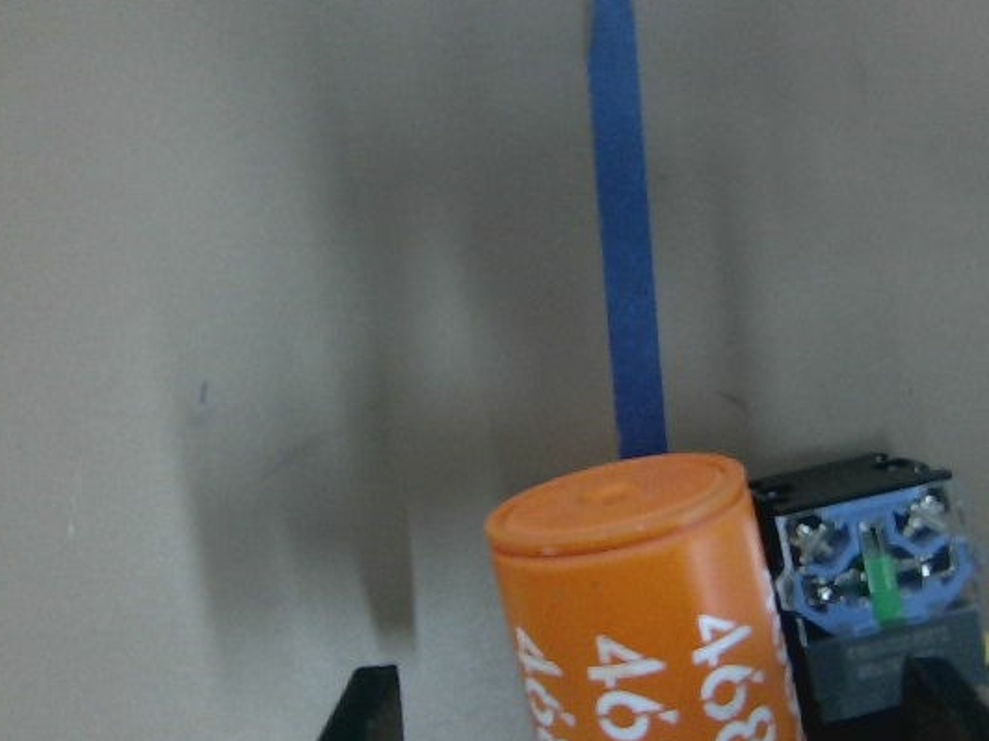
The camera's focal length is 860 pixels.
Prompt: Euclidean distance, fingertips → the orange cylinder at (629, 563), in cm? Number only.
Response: 4.4

